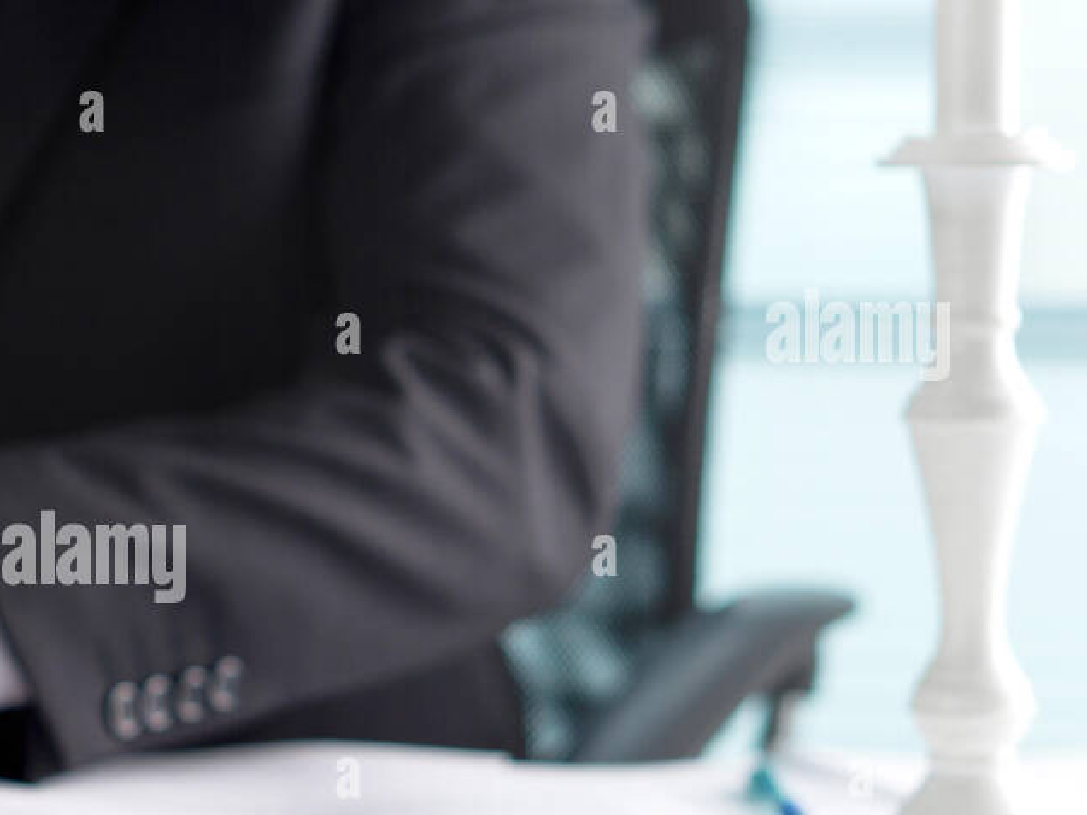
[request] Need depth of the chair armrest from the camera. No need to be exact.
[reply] 1.5 meters
